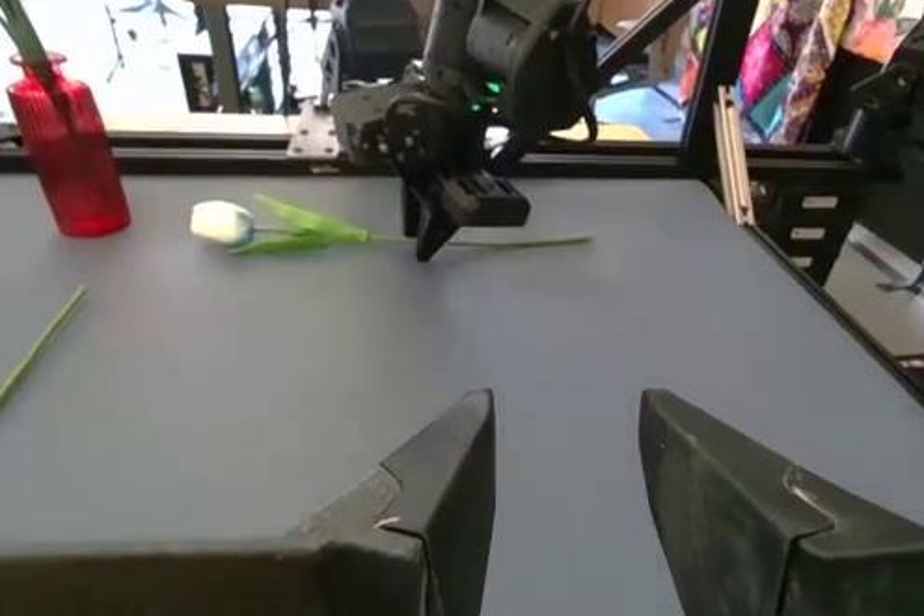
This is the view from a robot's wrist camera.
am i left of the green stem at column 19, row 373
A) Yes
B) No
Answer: B)
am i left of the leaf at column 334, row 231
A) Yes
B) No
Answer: B)
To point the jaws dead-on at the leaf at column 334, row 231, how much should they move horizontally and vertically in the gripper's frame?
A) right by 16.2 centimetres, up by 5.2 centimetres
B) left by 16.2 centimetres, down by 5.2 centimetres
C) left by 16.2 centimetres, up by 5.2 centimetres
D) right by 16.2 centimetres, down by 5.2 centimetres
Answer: B)
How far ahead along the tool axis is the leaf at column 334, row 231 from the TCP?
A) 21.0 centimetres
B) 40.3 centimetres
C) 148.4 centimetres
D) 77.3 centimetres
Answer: B)
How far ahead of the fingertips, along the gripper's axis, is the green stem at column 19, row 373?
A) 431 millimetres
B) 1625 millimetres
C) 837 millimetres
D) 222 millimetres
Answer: D)
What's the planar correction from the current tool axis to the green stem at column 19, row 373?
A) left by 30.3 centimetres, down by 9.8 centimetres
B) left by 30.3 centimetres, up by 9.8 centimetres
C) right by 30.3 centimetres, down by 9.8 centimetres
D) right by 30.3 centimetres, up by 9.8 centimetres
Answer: A)
